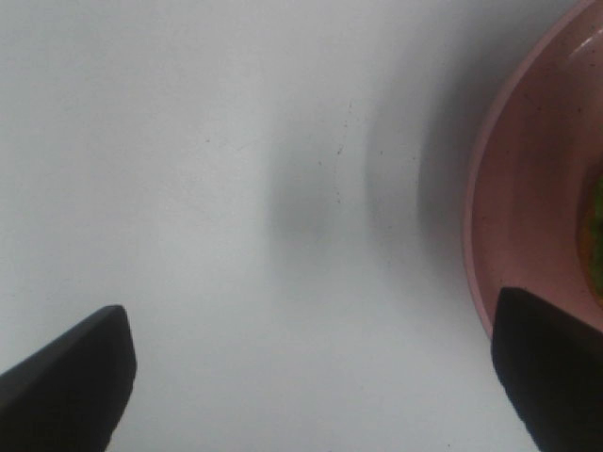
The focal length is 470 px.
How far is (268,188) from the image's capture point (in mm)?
211

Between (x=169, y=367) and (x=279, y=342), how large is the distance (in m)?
0.056

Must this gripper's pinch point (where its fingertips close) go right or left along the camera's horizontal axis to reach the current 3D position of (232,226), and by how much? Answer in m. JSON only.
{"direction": "left", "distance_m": 0.032}

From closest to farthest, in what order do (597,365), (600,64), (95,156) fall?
1. (597,365)
2. (600,64)
3. (95,156)

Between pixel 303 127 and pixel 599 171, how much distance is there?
0.124 metres

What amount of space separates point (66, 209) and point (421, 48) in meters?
0.174

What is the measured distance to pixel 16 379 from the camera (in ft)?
0.256

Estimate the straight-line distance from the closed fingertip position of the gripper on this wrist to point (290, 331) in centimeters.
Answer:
10.4

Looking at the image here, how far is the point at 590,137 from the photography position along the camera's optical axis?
0.195 metres

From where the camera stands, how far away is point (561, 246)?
0.665ft

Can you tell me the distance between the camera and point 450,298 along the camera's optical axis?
0.212m

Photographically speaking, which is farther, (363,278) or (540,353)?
(363,278)

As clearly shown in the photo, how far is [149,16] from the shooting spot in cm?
20.3

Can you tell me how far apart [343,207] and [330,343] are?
0.212 ft

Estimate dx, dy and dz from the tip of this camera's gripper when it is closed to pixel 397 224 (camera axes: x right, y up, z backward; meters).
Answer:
(0.042, 0.024, -0.089)

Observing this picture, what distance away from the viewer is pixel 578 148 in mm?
196

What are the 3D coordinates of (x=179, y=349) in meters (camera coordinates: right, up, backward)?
(-0.058, -0.068, -0.227)

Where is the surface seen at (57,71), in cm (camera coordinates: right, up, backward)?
(-10.8, 6.1, -21.0)

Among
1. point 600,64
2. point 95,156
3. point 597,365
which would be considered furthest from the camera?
point 95,156

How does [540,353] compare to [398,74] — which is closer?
[540,353]

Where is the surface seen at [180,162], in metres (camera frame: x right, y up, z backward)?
(-0.054, 0.021, -0.212)

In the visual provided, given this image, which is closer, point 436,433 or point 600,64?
point 600,64

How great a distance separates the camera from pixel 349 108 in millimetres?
203

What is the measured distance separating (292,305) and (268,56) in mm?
112

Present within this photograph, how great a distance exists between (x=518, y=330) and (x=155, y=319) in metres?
0.170

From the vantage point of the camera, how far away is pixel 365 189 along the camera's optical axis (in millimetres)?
208

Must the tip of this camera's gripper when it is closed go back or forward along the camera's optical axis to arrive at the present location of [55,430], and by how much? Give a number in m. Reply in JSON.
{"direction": "back", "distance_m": 0.031}
